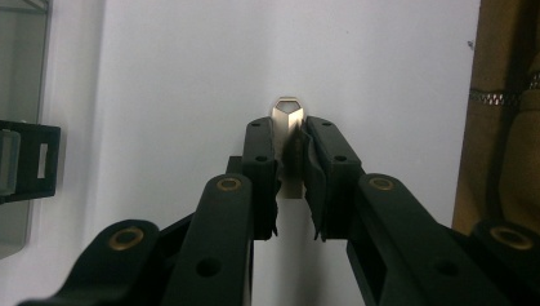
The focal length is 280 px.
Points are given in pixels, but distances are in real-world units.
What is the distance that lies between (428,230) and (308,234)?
62 mm

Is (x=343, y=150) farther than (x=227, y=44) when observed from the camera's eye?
No

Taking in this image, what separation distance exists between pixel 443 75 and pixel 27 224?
173mm

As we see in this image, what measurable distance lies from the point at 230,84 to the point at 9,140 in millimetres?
73

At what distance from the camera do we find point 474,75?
0.109m

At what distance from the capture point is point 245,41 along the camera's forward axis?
10.9cm

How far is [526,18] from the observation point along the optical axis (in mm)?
105

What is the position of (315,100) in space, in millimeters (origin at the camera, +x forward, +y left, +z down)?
(108, -17, -20)

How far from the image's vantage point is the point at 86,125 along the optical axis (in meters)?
0.111

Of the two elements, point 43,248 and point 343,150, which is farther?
point 43,248

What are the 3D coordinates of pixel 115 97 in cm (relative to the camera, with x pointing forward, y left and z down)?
(11.1, 6.2, -2.2)

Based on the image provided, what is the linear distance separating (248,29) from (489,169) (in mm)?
109

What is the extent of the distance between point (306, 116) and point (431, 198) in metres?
0.058

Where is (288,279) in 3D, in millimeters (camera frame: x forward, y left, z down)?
(110, -7, 50)

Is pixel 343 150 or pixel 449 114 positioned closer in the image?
pixel 343 150

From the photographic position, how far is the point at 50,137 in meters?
0.103

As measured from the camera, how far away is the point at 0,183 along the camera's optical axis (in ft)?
0.283

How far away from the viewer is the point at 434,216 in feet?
0.354

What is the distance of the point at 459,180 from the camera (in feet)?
0.357

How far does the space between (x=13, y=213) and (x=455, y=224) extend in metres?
0.174

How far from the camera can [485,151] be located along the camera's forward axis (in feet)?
0.357
